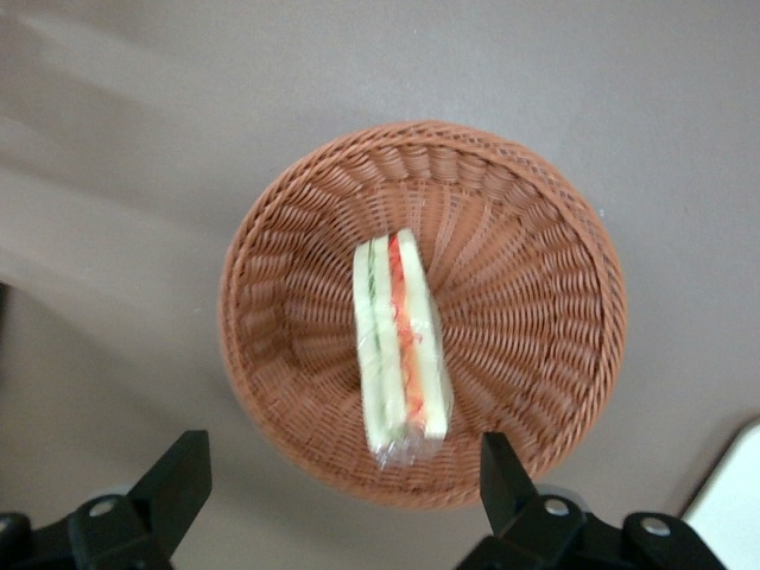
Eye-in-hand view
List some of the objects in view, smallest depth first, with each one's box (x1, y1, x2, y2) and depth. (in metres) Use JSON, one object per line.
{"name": "wrapped sandwich", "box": [353, 229, 452, 466], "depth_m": 0.277}
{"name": "brown wicker basket", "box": [220, 121, 626, 508], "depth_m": 0.356}

